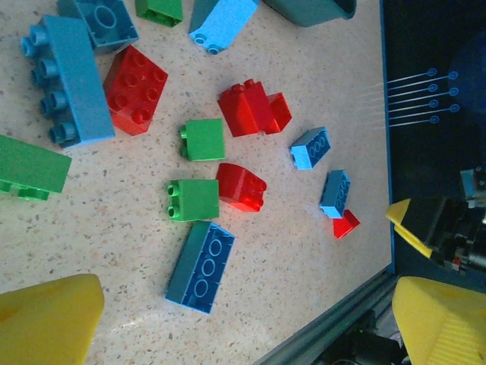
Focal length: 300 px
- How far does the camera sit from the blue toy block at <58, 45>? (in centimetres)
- 14.6 cm.
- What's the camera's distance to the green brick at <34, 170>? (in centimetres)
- I'd estimate 13.6 cm.
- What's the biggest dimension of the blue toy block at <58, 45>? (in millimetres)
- 64 mm, roughly.
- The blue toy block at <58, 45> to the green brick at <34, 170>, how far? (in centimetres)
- They're about 6.4 cm apart.
